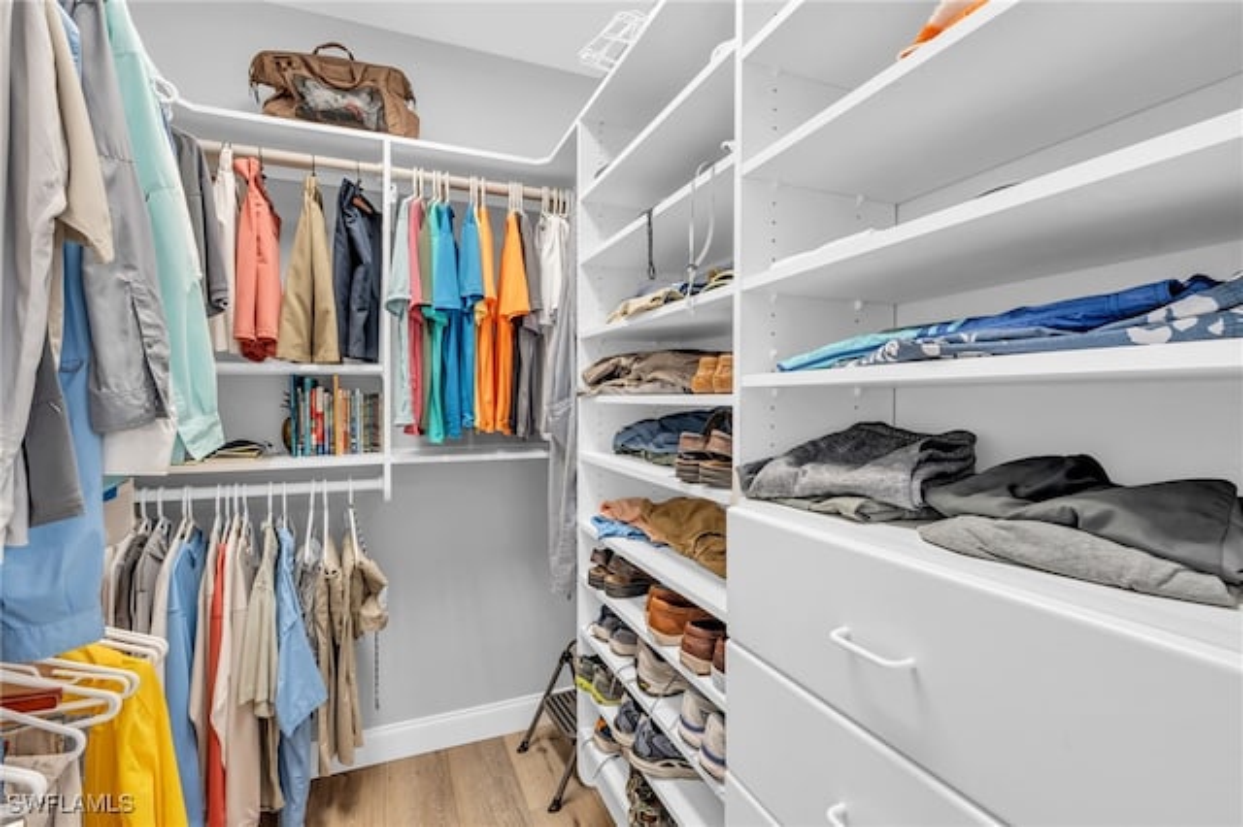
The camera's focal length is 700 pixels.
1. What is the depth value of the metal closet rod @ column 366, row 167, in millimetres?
I'd say 2115 millimetres.
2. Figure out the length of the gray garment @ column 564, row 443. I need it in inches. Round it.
Roughly 44 inches.
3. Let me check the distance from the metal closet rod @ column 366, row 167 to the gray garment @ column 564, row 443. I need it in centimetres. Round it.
About 103 centimetres.
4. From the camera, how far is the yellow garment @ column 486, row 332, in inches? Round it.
Roughly 85 inches from the viewpoint.
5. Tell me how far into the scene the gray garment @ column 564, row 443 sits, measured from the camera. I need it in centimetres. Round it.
About 214 centimetres from the camera.
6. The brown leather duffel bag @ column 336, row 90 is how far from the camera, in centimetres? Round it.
Somewhere near 207 centimetres.
